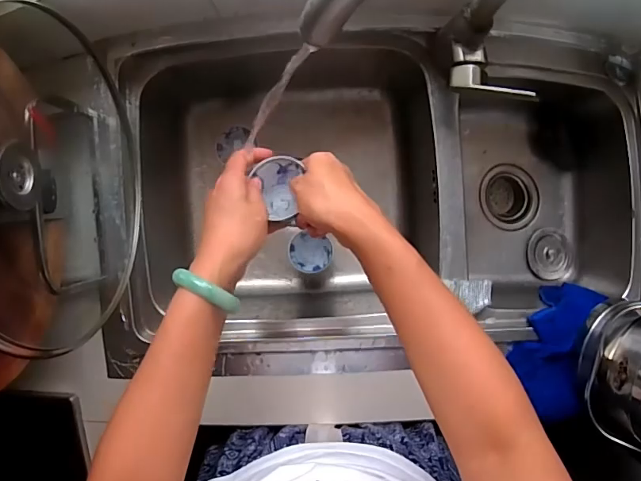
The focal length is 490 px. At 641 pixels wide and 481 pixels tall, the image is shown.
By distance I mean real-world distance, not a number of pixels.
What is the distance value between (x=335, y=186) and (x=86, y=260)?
1.045 ft

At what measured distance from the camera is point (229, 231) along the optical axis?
41.2 cm

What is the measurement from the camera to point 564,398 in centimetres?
60.3

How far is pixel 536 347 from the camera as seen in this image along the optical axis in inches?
22.61

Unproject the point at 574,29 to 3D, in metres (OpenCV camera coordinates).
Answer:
(0.364, -0.310, 0.577)

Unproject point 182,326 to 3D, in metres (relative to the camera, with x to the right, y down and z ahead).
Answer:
(-0.112, 0.069, 0.382)

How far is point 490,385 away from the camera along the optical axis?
33.5 centimetres

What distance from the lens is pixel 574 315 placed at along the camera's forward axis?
58.7 centimetres

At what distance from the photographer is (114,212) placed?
1.855 feet

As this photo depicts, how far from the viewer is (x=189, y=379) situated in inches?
14.93

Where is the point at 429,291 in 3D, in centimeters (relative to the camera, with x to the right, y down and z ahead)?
(8.7, 3.8, 37.7)

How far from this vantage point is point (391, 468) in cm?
41.3

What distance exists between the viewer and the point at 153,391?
364 millimetres
